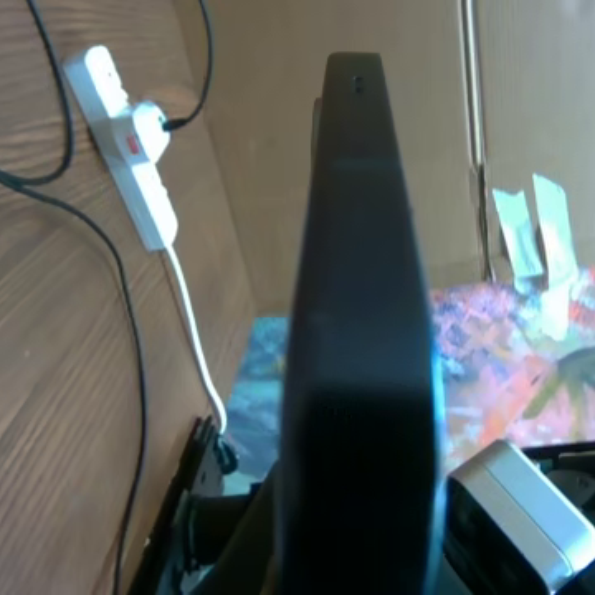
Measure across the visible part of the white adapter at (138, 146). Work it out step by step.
Actual size ≈ 19.9 cm
Edge pixels: (91, 47), (176, 227)
Apparent size = sqrt((176 - 91)^2 + (227 - 47)^2) = 199 px
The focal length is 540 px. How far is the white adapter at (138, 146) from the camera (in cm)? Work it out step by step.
Depth = focal length * actual size / apparent size = 540 * 19.9 / 199 = 54.0 cm
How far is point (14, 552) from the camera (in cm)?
33.3
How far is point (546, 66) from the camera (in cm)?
82.9
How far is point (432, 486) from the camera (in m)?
0.05
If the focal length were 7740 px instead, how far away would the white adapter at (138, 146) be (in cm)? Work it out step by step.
Depth = focal length * actual size / apparent size = 7740 * 19.9 / 199 = 774.0 cm
